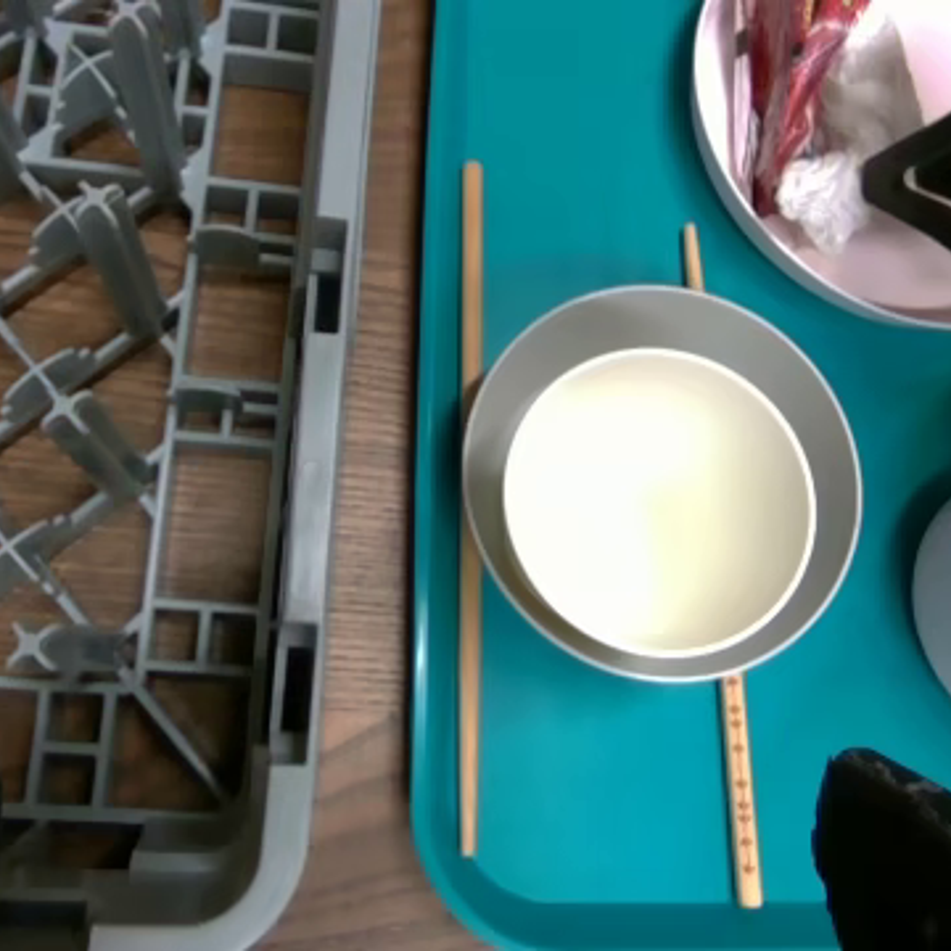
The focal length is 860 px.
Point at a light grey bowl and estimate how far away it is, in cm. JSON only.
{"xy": [624, 318], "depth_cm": 26.2}
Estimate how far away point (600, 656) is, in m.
0.23
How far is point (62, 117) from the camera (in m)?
0.28
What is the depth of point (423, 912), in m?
0.27
